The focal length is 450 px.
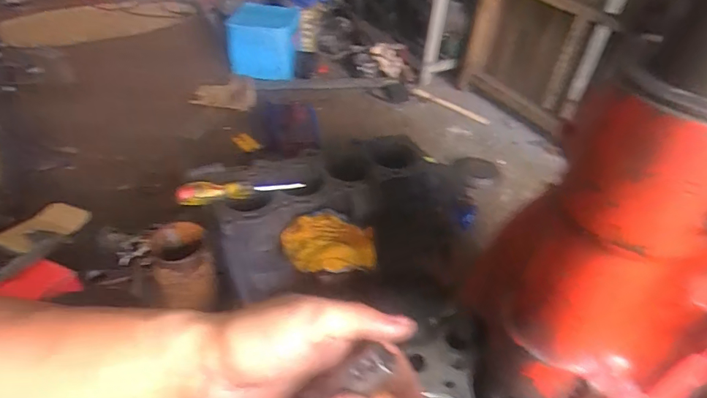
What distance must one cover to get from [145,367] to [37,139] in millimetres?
1202

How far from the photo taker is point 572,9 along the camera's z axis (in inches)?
50.25

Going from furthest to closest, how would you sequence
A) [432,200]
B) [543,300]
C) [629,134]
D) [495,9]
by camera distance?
[495,9]
[432,200]
[543,300]
[629,134]

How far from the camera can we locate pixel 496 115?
152.3 centimetres

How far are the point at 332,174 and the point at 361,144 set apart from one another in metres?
0.117

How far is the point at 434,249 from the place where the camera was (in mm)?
913

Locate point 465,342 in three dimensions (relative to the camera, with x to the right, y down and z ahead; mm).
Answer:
(128, 165, 515)

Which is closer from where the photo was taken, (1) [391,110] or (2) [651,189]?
(2) [651,189]

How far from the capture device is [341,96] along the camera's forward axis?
1.579m

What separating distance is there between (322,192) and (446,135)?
696mm

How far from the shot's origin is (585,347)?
344mm

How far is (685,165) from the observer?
0.227 meters

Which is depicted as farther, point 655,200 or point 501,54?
point 501,54

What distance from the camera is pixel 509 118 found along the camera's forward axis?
1.489 m

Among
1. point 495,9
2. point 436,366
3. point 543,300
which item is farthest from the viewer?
point 495,9

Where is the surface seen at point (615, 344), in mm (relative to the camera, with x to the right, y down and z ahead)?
(200, 110, 343)

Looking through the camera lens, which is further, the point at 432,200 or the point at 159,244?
the point at 432,200

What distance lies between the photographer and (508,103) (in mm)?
1397

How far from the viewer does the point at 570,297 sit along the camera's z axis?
0.318m

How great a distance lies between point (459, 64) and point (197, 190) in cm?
111.5

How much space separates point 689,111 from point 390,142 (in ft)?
2.247

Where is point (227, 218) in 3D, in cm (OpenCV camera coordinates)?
(-19.8, 3.0, 70.5)

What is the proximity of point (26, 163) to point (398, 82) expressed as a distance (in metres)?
1.166
